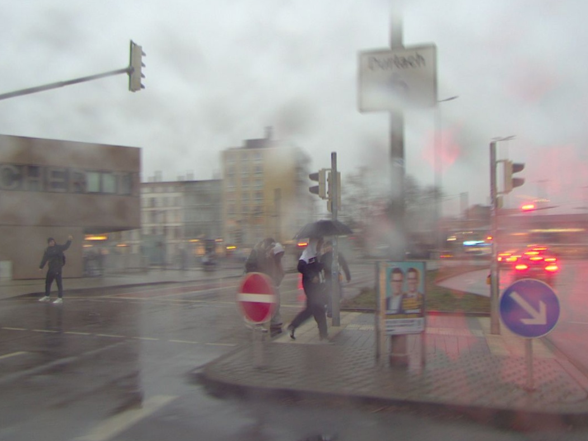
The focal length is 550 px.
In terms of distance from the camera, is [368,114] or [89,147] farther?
[89,147]

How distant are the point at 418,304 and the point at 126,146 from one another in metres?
28.9

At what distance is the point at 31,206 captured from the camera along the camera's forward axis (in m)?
28.9

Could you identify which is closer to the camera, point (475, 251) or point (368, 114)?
point (475, 251)

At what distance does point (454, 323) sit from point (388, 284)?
1095 millimetres

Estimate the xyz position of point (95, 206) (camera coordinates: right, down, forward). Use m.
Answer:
(-11.54, -0.80, 31.01)

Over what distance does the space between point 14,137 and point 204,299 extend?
26.6 meters

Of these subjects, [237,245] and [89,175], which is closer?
[237,245]

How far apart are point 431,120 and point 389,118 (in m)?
0.49

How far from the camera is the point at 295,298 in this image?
21.1ft

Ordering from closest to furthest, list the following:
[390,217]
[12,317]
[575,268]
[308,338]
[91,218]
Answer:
[575,268] < [308,338] < [390,217] < [12,317] < [91,218]

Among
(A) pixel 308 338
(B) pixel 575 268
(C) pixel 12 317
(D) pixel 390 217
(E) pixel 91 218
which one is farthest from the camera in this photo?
(E) pixel 91 218

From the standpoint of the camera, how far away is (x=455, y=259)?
6111mm

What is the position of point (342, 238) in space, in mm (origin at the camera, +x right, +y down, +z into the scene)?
(591, 217, 6888)

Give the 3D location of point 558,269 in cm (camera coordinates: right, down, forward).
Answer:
(263, 48, 581)

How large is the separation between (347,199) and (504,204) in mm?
57449

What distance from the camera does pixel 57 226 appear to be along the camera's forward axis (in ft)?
97.3

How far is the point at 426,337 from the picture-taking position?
6055 mm

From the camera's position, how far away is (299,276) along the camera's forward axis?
645cm

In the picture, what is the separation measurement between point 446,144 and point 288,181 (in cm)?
198

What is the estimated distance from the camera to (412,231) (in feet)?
22.8

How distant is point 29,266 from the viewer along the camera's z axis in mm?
28705

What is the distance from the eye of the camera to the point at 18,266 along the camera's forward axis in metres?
28.3
